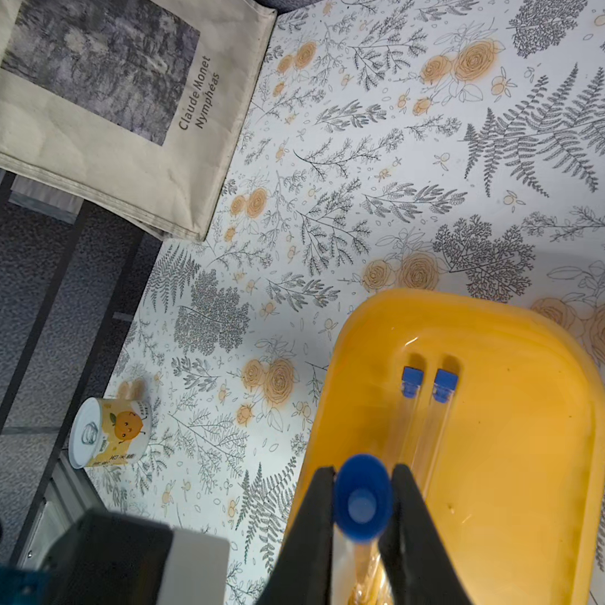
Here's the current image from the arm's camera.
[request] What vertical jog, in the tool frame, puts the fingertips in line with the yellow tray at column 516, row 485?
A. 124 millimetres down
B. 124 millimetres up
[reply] A
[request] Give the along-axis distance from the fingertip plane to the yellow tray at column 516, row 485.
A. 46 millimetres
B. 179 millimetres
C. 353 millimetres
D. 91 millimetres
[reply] D
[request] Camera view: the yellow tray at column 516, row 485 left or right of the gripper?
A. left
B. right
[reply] B
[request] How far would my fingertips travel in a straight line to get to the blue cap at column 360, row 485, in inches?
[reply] 0.4 inches
